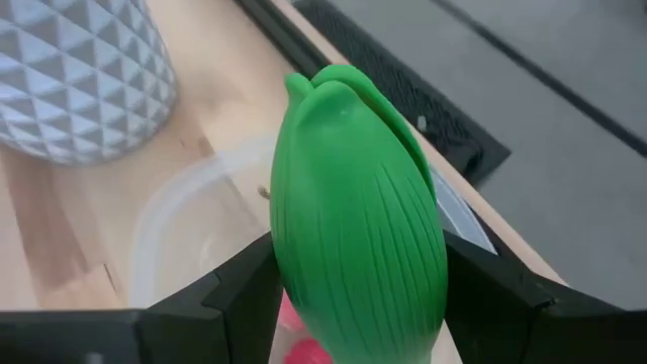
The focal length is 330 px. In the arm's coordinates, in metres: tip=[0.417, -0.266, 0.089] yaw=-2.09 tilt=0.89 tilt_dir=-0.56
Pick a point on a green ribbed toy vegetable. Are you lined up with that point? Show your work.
Green ribbed toy vegetable: at (354, 222)
Where the gripper would land, going straight down: (356, 240)
Error right in the image ~ -0.006 m
Error up in the image ~ -0.010 m (measured parallel to the ground, though from here the point appears above the landing spot)
Image right, in the arm's axes = (cos(yaw), sin(yaw)) = (cos(-2.09), sin(-2.09)) = (-0.496, -0.868)
Image up, in the arm's axes = (-sin(yaw), cos(yaw)) = (0.868, -0.496)
Move = error right * image right + error up * image up = -0.006 * (-0.496, -0.868) + (-0.010) * (0.868, -0.496) = (-0.006, 0.010) m
Target = tip + move = (0.417, -0.266) + (-0.006, 0.010) = (0.411, -0.256) m
Length of the move = sqrt((-0.006)**2 + 0.010**2) = 0.012 m
Lined up (within 0.02 m)? 0.012 < 0.02, so yes
